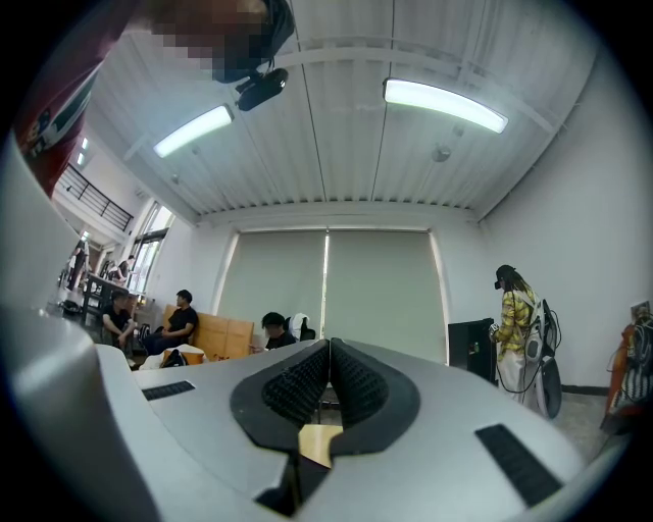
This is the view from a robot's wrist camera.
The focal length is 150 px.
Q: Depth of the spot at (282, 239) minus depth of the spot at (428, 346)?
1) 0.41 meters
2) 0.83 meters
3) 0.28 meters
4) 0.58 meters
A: 2
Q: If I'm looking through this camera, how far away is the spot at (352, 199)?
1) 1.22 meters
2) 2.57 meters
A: 2
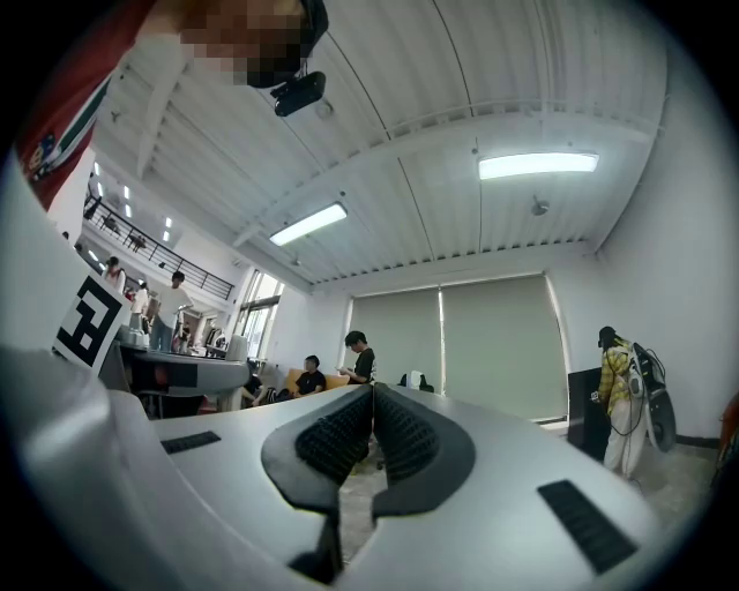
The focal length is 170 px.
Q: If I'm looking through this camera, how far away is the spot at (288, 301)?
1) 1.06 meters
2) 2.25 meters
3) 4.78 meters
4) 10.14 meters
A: 3
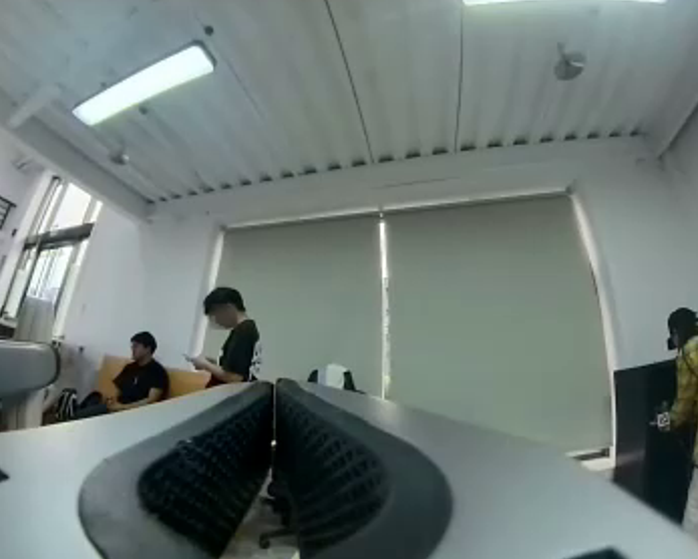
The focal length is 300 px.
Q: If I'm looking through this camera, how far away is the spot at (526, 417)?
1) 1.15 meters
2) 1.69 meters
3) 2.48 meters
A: 3
